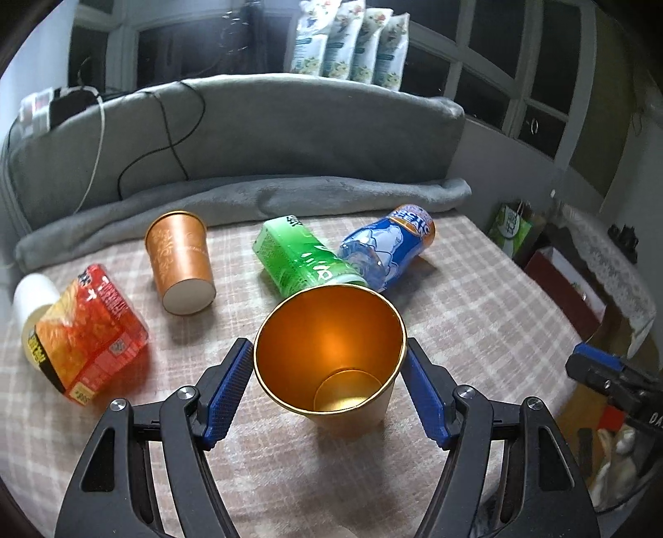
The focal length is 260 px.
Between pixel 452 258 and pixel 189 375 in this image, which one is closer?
pixel 189 375

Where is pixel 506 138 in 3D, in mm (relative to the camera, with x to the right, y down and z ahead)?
(442, -336, 443)

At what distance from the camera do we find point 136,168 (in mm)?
259

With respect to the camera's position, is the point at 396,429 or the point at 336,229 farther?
the point at 336,229

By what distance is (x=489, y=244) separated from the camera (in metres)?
0.38

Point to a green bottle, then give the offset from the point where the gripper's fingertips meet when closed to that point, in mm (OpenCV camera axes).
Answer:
(302, 258), offset (-19, -48, 78)

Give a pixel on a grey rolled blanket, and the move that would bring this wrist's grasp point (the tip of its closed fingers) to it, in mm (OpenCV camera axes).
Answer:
(269,198), offset (-78, -139, 202)

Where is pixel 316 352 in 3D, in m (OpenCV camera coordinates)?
(-0.006, 0.047, 0.152)

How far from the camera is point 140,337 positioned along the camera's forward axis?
0.505 ft

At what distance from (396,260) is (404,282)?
0.07 metres

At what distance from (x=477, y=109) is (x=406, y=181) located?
4.640ft

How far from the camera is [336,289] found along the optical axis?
13.4 centimetres

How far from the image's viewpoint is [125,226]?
0.27m

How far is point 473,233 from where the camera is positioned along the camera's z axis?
1.312ft

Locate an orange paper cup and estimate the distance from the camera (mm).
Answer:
(331, 351), 156 mm

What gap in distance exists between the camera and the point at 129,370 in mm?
163

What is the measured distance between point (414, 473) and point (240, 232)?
1.072 ft

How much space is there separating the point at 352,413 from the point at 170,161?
36.0 cm

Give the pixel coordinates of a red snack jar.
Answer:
(87,327)

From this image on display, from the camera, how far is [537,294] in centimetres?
29.8
